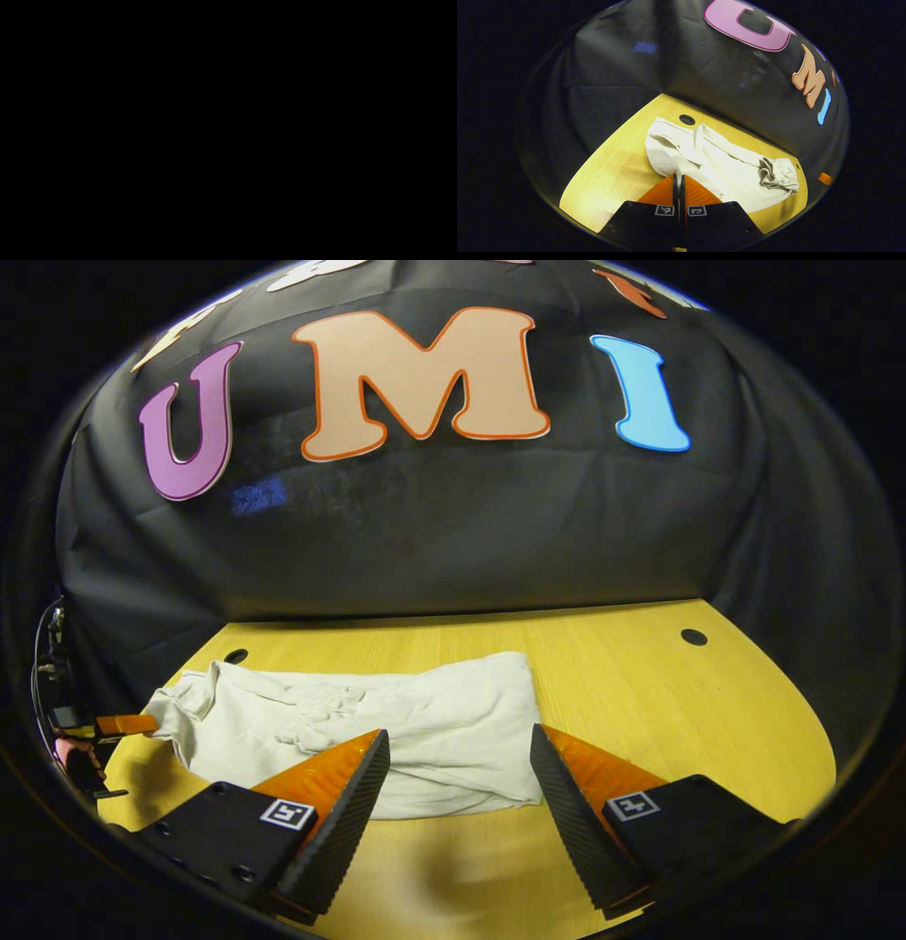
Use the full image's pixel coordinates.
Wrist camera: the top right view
far object point (x=656, y=194) vs point (x=644, y=205) ... Point (x=656, y=194)
farther of point (x=723, y=204) and point (x=666, y=196) ... Point (x=666, y=196)
point (x=661, y=199) distance to camera ... 0.079 meters
point (x=720, y=206) camera distance ... 0.061 meters
Distance (point (x=661, y=199), point (x=644, y=205)) ... 0.021 meters
